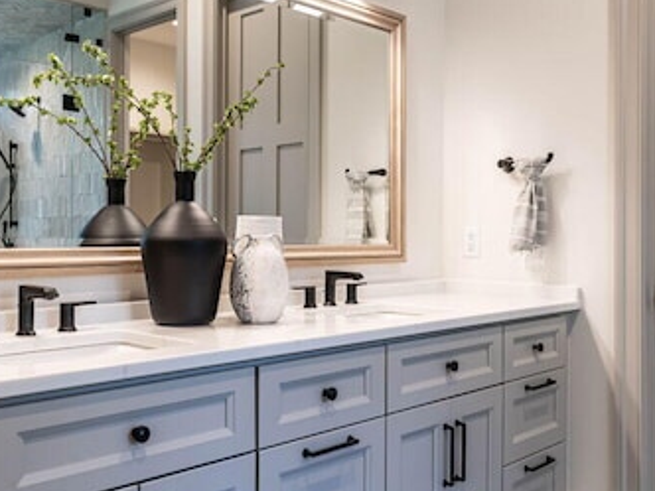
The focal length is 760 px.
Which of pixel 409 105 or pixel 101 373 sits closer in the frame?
pixel 101 373

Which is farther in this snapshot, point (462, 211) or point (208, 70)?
point (462, 211)

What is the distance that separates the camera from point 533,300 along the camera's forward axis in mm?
2730

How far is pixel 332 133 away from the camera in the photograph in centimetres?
262

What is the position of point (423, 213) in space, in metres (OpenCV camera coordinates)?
(0.37, -0.13, 2.97)

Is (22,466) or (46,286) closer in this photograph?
(22,466)

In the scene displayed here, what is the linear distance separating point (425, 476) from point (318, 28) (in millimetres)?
1473

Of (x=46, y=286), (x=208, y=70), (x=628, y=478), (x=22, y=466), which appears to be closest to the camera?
(x=22, y=466)

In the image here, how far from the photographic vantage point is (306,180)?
2.52 m

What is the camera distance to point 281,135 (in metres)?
2.43

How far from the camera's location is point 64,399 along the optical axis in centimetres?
124

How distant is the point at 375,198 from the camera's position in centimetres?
278

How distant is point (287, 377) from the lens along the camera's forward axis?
63.3 inches

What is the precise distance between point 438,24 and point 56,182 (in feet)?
5.90

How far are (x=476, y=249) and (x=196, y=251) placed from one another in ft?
4.74

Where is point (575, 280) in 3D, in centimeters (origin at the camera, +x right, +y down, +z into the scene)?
(86, 12, 270)

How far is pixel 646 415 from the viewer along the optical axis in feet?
8.52

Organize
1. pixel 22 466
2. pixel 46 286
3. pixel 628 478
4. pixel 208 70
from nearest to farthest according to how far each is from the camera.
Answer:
1. pixel 22 466
2. pixel 46 286
3. pixel 208 70
4. pixel 628 478

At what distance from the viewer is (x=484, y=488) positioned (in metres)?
2.20

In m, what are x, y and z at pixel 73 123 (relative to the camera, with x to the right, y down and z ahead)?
(-0.64, -0.31, 1.88)

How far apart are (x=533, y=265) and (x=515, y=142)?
46 centimetres

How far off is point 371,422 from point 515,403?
710 millimetres

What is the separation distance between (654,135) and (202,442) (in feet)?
6.30
